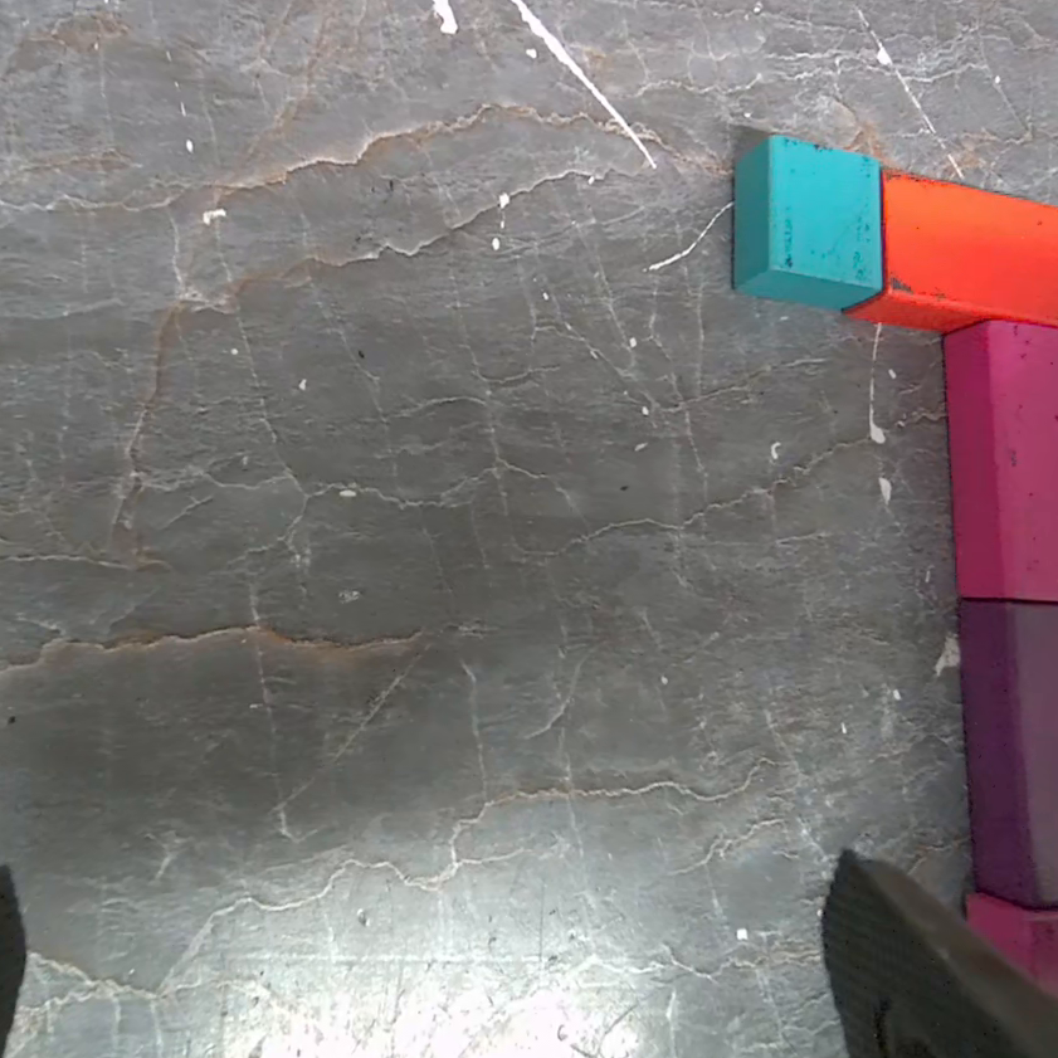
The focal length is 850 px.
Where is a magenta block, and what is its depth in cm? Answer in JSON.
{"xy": [1019, 369], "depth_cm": 19.7}
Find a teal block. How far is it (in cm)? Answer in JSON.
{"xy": [809, 190], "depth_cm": 19.0}
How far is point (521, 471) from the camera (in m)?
0.18
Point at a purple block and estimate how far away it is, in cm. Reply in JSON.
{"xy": [1044, 768], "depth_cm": 18.3}
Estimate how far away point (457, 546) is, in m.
0.17
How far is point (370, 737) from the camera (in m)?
0.17
